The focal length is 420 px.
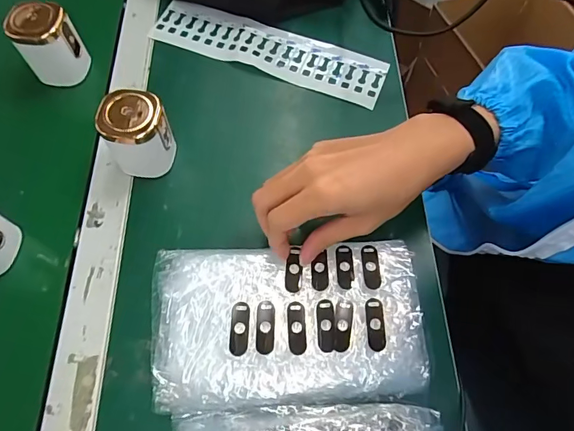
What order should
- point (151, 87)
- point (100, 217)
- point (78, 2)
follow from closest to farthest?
point (100, 217), point (151, 87), point (78, 2)

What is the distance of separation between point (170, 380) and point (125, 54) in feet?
1.24

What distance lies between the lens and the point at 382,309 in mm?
345

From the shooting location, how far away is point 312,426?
0.33m

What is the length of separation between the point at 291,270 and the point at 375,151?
0.12 m

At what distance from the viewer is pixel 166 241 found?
41.2 centimetres

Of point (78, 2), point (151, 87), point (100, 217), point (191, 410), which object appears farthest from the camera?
point (78, 2)

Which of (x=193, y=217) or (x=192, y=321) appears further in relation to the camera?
(x=193, y=217)

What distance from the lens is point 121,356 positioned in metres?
0.36

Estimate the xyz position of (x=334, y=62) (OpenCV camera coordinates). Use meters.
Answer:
(0.058, -0.186, 0.498)

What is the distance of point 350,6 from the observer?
533 mm

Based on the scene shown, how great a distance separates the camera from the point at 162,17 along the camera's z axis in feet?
1.75

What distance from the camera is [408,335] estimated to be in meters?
0.34

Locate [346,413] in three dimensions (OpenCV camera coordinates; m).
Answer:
(0.047, 0.155, 0.332)

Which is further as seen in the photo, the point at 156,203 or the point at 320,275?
the point at 156,203

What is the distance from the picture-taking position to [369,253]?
36.8 centimetres

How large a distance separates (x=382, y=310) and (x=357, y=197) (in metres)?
0.10

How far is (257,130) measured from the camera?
0.46m

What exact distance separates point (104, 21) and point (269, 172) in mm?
982

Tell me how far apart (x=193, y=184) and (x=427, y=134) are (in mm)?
235

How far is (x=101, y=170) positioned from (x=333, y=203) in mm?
266

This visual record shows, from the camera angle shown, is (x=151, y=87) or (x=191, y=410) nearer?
(x=191, y=410)

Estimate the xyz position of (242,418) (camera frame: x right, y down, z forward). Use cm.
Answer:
(-3.4, 15.6, 33.0)
